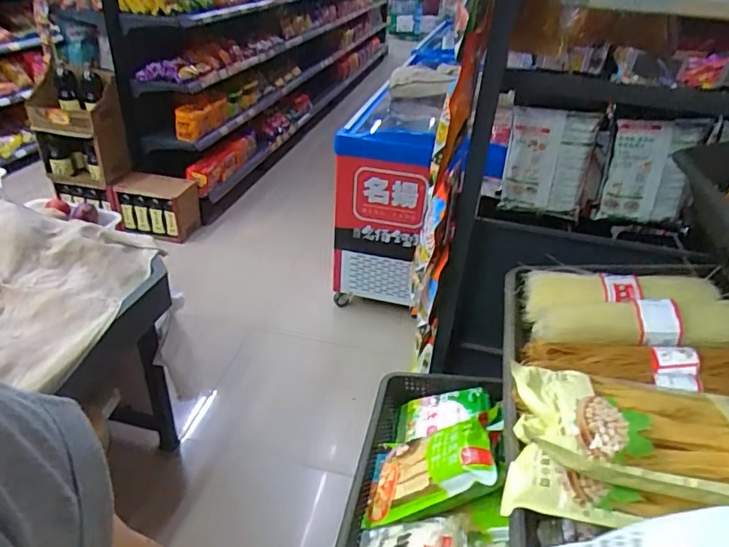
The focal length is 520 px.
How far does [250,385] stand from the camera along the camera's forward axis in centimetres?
212.7

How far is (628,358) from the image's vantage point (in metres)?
0.68

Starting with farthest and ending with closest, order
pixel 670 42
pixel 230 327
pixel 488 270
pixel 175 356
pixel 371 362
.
1. pixel 230 327
2. pixel 371 362
3. pixel 175 356
4. pixel 488 270
5. pixel 670 42

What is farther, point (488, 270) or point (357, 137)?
point (357, 137)

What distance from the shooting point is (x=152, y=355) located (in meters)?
1.50

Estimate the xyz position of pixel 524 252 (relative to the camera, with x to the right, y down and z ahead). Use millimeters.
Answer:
(301, -40, 975)

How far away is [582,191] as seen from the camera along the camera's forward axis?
942 mm

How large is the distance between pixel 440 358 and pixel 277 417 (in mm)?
1030

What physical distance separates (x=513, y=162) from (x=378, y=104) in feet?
6.15

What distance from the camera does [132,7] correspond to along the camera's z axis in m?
2.44

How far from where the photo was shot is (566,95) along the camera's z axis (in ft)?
2.88

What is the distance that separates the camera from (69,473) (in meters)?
0.26

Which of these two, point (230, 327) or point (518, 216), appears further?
point (230, 327)

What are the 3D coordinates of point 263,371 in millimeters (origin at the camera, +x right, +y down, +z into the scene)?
(-422, 410, 2172)

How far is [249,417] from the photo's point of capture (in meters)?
2.01

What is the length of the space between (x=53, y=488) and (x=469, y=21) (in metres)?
0.71

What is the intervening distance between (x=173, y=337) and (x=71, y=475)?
1.28 m

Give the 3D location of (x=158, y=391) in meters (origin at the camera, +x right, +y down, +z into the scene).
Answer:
(-0.624, 0.357, 1.578)

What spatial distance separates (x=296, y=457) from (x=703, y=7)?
1.63 meters

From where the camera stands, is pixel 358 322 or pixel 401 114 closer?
pixel 358 322

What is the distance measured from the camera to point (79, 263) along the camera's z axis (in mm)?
1231

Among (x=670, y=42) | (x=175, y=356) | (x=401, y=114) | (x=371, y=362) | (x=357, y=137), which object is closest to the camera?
(x=670, y=42)

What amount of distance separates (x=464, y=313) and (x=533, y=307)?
0.29 m
